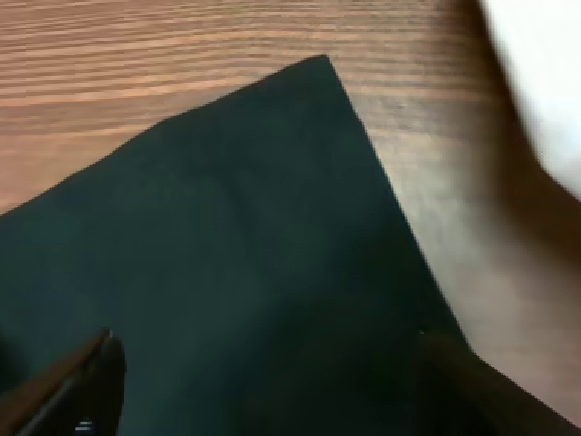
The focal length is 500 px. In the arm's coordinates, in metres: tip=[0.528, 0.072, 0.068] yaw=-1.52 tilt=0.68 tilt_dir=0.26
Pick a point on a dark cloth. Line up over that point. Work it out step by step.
Dark cloth: pixel (220, 245)
Spot straight below the gripper: (302, 332)
Error right in the image: about -0.028 m
Error up in the image: about 0.029 m
Image right, in the arm's axes = (cos(yaw), sin(yaw)) = (cos(-1.52), sin(-1.52)) = (0.051, -0.999)
Image up, in the arm's axes = (-sin(yaw), cos(yaw)) = (0.999, 0.051)
Move = error right * image right + error up * image up = -0.028 * (0.051, -0.999) + 0.029 * (0.999, 0.051) = (0.028, 0.029) m
Goal = tip + move = (0.528, 0.072) + (0.028, 0.029) = (0.556, 0.101) m
Length of the move = sqrt(0.028^2 + 0.029^2) = 0.040 m
Lined up already (within 0.02 m)? 0.040 >= 0.02, so no
